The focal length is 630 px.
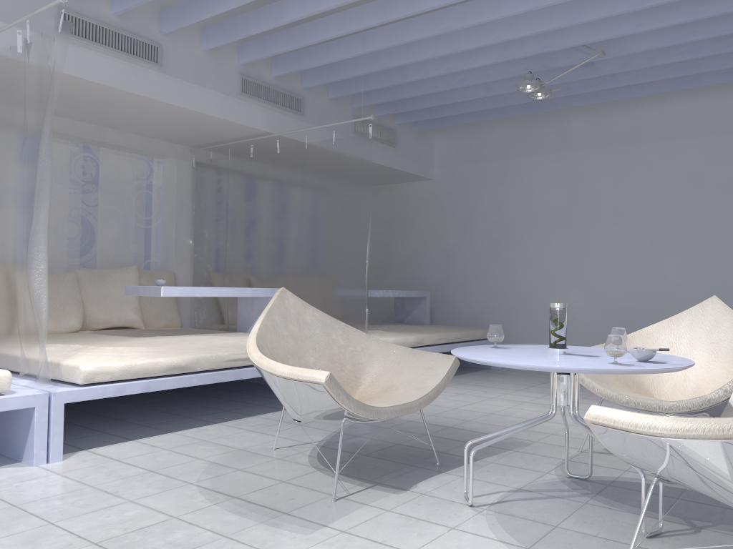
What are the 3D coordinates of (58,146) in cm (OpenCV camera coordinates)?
(-240, -99, 493)

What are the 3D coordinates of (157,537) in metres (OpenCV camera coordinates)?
(-0.62, 0.79, 1.90)

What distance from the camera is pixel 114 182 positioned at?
5.32m

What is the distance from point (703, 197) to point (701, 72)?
3.80 ft

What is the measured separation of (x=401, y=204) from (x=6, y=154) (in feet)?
16.0

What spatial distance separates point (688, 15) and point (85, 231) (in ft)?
15.1

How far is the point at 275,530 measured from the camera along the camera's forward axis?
1972 millimetres

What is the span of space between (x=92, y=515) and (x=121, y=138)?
12.4 ft

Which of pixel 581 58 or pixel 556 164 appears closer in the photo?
pixel 581 58

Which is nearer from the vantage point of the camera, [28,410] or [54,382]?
[28,410]

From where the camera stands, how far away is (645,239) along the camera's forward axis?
18.9ft

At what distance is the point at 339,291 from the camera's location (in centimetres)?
460

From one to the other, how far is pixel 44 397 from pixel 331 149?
107 inches

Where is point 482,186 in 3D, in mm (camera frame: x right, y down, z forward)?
(1234, -936, 6774)

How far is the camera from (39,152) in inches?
105

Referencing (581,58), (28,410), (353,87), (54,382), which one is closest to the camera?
(28,410)

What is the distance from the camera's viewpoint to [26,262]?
2797 mm

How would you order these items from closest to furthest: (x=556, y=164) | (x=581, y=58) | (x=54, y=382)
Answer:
1. (x=54, y=382)
2. (x=581, y=58)
3. (x=556, y=164)

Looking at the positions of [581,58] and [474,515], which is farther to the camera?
[581,58]

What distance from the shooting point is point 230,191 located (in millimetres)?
5315

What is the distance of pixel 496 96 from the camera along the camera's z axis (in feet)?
19.1

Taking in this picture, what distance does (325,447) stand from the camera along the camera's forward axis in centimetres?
302

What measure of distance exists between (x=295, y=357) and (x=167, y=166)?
137 inches
